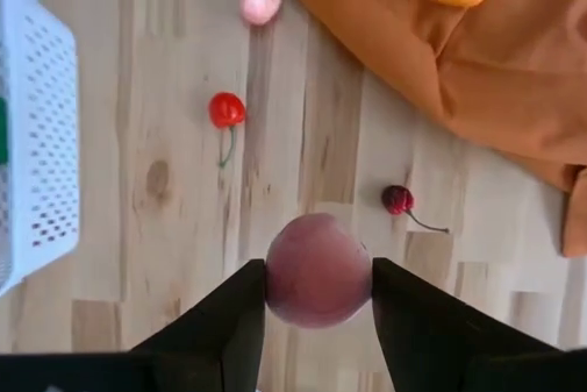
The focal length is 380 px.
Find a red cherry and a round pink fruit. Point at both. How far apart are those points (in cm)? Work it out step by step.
Red cherry: at (226, 111), depth ≈ 27.3 cm
Round pink fruit: at (317, 270), depth ≈ 10.0 cm
Difference in the image plane ≈ 10.0 cm
Depth difference = 27.3 - 10.0 = 17.3 cm
Straight-line distance = sqrt(difference in the image plane^2 + depth difference^2) = sqrt(10.0^2 + 17.3^2) = 20.0 cm
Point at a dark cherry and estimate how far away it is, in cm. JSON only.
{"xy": [398, 199], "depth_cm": 28.2}
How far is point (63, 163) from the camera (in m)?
0.266
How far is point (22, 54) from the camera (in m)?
0.210
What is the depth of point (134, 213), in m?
0.302
